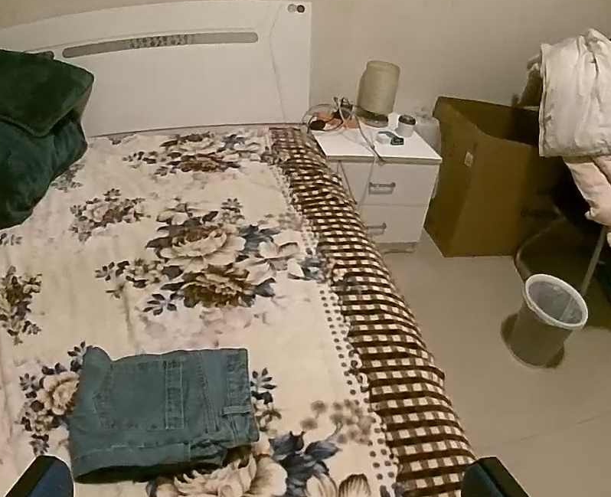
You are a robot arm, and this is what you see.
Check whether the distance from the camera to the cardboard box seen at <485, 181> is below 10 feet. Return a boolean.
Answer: True
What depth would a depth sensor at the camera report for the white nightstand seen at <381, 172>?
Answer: It's 5.2 feet away.
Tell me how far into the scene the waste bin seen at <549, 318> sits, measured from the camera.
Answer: That's 4.4 feet.
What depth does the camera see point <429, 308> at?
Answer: Roughly 5.3 feet from the viewpoint.
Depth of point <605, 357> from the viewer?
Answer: 5.0 feet or so.
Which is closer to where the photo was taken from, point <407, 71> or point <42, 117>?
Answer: Point <42, 117>, by the look of it.
